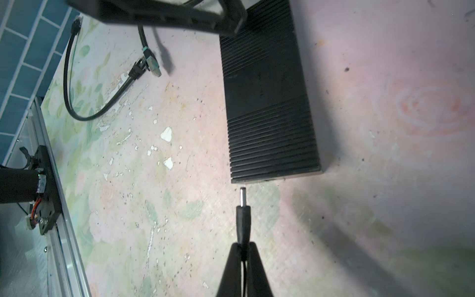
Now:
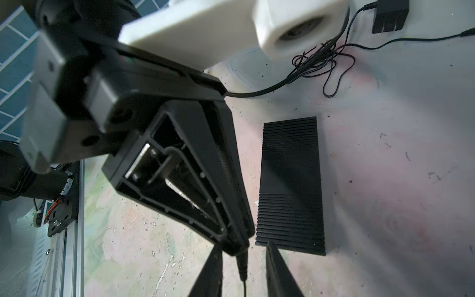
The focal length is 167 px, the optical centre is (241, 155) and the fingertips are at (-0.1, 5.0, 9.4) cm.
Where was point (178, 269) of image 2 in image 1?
[164, 233]
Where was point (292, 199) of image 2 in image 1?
[269, 112]
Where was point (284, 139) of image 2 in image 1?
[248, 42]
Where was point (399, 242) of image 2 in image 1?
[423, 127]
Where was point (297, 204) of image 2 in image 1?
[276, 116]
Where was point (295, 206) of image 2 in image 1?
[274, 121]
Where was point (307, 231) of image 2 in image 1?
[293, 147]
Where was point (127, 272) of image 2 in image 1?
[118, 248]
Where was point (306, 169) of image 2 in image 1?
[283, 69]
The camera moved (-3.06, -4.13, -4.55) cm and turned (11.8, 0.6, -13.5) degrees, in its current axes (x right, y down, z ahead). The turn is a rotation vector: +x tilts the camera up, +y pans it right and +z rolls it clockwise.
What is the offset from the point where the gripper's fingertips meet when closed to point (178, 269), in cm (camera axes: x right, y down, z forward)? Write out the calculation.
Same point in image 1: (164, 233)
Lens distortion: small
With the camera's turn undone = (164, 233) rotated by (-11.8, -0.6, 13.5) degrees = (130, 256)
Parallax in x = 130 - 178 = -48 px
Pixels from centre = 130 - 241 = -111 px
Depth = (focal length * move right - pixels from centre * move ahead) / parallax = (167 * (-3.06) - (-111) * (-4.55)) / (-48) = (-511.02 - 505.05) / (-48) = -1016.07 / (-48) = 21.2 cm
Right of the camera ≈ -8.1 cm
Down from the camera ≈ 13.5 cm
From the fingertips = (right, down, depth) - fingertips = (-8.1, 13.5, 21.2) - (-0.1, 5.0, 9.4) = (-8.0, 8.5, 11.8) cm
Between the fingers? no
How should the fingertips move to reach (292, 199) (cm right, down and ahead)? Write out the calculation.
Same point in image 1: (269, 112)
Lens distortion: small, but non-square pixels can throw off triangulation
Estimated depth ≈ 17.5 cm
Right of the camera ≈ 5.3 cm
Down from the camera ≈ 4.3 cm
From the fingertips = (right, down, depth) - fingertips = (5.3, 4.3, 17.5) - (-0.1, 5.0, 9.4) = (5.4, -0.7, 8.1) cm
Between the fingers? no
